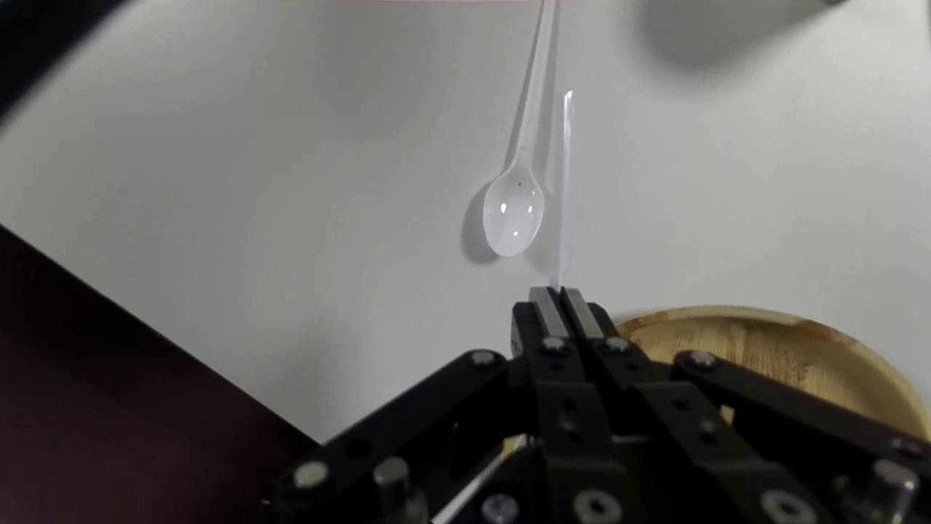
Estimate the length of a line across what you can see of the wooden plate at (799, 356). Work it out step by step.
Real size ≈ 15.4 cm
Edge pixels: (645, 314), (918, 396)
Size in pixels = √((918 - 645)² + (396 - 314)²) = 285 px
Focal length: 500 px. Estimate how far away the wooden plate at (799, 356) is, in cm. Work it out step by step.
Distance from the camera = focal length × real size / size in pixels = 500 × 15.4 / 285 = 27.0 cm
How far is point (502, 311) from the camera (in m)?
0.336
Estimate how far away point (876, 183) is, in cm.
28.6
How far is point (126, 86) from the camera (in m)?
0.355
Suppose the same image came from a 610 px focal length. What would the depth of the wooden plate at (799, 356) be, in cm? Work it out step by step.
Distance from the camera = focal length × real size / size in pixels = 610 × 15.4 / 285 = 33.0 cm
